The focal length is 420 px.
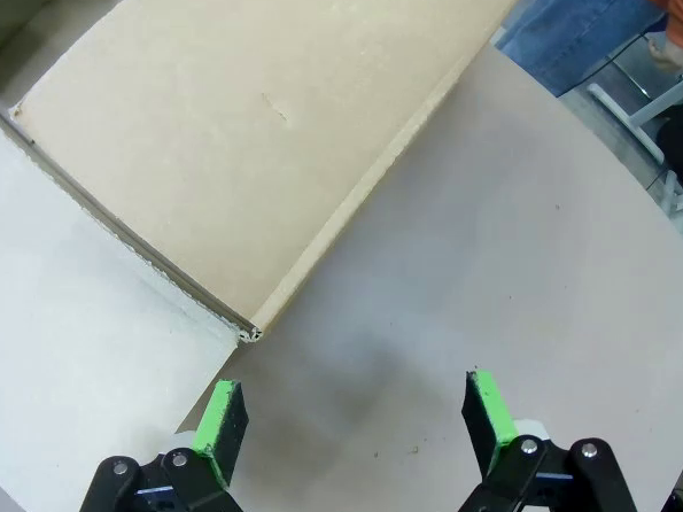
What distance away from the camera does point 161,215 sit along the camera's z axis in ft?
0.43

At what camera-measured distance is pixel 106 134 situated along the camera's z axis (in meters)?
0.12

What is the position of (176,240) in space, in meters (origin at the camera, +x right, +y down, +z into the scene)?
(-0.056, -0.006, 0.133)

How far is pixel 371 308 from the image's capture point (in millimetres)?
257

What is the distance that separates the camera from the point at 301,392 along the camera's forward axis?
24.2 cm

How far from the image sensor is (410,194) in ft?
0.90

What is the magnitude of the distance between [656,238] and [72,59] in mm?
434

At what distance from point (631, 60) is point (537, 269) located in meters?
2.03

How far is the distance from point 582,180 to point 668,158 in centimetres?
174.4

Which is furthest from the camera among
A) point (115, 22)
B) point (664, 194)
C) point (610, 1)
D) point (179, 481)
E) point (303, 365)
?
point (664, 194)

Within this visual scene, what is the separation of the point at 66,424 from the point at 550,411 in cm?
29.9

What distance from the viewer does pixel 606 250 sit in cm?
29.2

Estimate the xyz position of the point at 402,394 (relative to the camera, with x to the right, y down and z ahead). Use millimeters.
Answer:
(39, 87, 250)

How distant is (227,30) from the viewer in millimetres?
136

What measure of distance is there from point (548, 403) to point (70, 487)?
0.977ft

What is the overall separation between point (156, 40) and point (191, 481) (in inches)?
5.58

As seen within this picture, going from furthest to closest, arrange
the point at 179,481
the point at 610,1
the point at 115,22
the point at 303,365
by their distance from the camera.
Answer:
the point at 610,1 > the point at 303,365 > the point at 115,22 > the point at 179,481

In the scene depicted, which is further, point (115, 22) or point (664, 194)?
point (664, 194)

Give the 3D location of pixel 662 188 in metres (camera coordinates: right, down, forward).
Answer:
(1.419, -0.310, 1.424)

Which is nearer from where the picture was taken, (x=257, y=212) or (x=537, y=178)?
(x=257, y=212)

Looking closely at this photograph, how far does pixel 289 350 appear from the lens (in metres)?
0.25

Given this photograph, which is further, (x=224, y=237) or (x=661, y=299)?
(x=661, y=299)

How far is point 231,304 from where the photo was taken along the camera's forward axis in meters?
0.14
